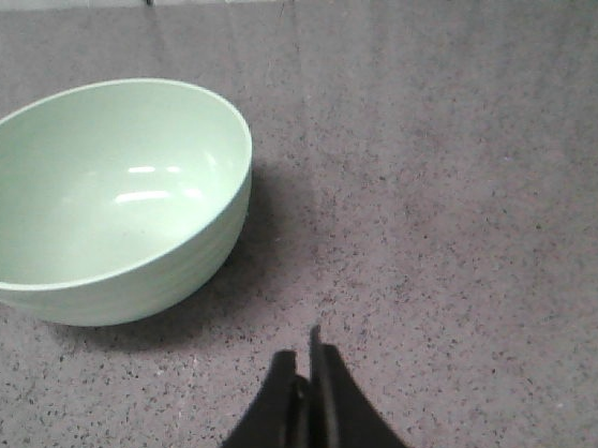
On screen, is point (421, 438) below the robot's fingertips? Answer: yes
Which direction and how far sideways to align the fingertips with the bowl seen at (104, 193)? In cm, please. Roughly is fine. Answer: 16 cm left
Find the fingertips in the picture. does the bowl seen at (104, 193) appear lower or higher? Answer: higher
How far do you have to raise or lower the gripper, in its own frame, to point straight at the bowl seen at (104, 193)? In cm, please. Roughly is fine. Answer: 4 cm down
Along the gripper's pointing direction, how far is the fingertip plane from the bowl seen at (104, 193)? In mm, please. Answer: 303 mm
